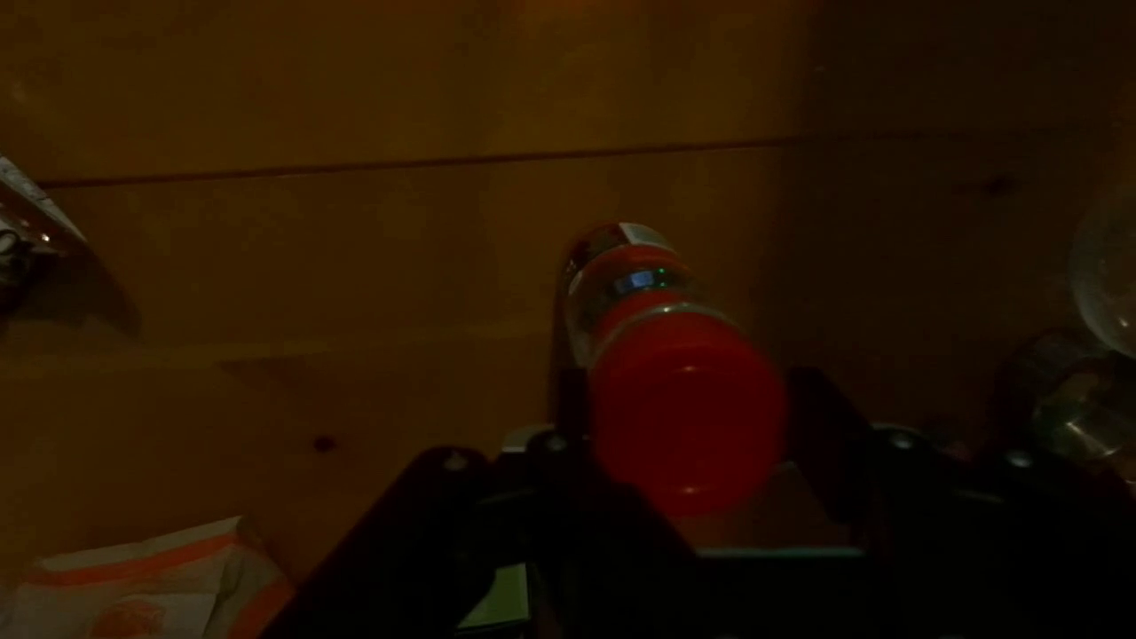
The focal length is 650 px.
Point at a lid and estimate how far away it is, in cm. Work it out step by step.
Pixel: (688, 391)
Opposite edges: (683, 312), (694, 513)
Size in pixels = sqrt((694 - 683)^2 + (513 - 312)^2) = 201 px
Real size ≈ 5.2 cm
Distance from the camera = focal length * real size / size in pixels = 650 * 5.2 / 201 = 16.8 cm
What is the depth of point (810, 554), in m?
0.097
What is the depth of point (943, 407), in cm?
34.0
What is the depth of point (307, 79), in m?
0.251
